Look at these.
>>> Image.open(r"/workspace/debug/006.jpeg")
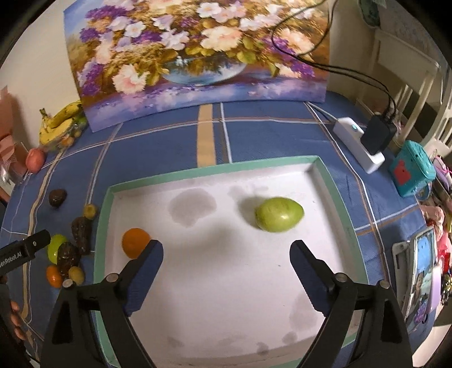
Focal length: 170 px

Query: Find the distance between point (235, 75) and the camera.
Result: 291 mm
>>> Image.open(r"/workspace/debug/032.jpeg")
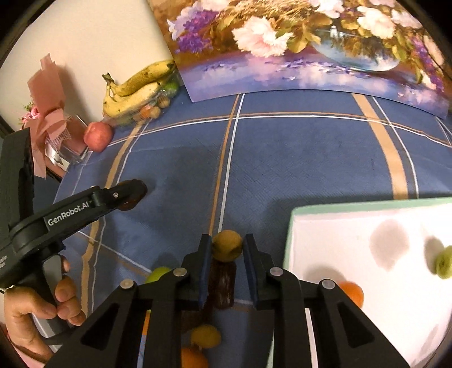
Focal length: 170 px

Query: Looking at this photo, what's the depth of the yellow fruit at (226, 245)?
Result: 118 mm
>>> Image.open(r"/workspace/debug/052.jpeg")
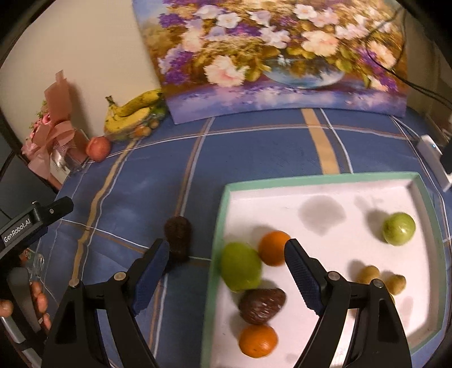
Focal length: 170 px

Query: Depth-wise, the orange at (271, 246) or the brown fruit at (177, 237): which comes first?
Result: the orange
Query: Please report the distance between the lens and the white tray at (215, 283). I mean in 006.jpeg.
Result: 164 mm
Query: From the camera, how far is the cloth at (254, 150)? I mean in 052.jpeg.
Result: 264 mm
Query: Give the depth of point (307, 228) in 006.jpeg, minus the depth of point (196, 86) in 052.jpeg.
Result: -127 mm
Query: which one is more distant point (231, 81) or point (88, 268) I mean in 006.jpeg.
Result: point (231, 81)
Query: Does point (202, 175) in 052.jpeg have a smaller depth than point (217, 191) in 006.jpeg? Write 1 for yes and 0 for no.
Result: 0
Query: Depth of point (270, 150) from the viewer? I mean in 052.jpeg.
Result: 254 mm
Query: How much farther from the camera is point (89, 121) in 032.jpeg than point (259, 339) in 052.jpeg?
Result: 357 mm
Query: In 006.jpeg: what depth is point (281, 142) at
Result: 261 mm
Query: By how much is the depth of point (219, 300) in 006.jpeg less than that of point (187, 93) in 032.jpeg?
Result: 172 mm
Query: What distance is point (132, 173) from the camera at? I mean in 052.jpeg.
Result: 325 mm
